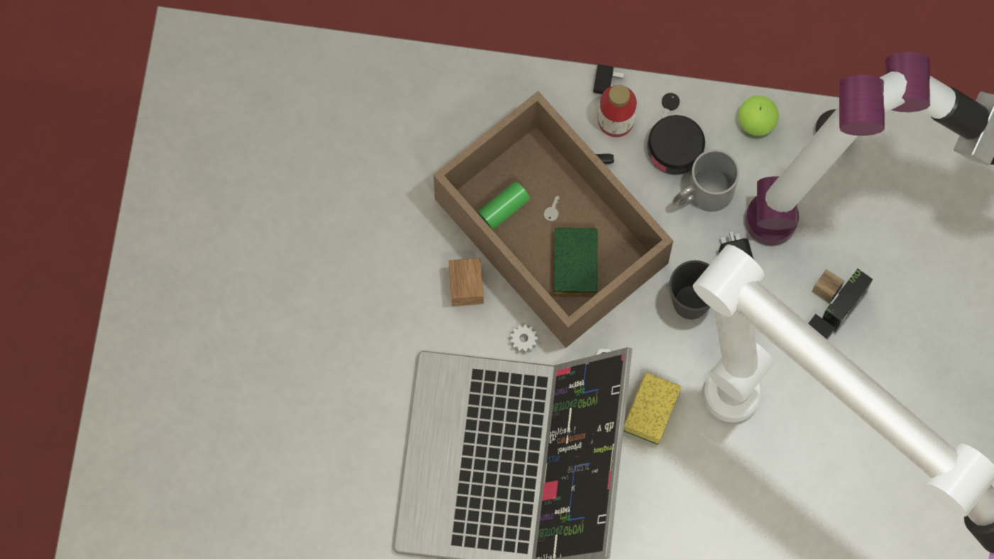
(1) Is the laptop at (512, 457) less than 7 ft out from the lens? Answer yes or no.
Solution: No
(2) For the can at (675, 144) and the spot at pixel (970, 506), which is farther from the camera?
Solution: The can at (675, 144)
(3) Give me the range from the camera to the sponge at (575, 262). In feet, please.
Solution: 13.4 ft
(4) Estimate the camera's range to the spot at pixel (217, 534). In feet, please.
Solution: 13.1 ft
